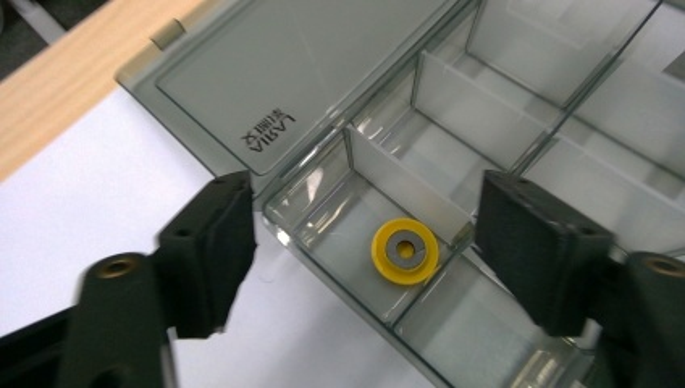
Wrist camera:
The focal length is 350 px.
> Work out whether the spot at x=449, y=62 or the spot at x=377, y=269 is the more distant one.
spot at x=449, y=62
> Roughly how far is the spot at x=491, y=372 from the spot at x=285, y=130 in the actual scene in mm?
141
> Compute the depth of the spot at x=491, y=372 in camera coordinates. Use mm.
143
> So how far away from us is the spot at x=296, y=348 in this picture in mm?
154
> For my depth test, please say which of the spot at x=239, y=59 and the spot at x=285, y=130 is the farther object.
spot at x=239, y=59
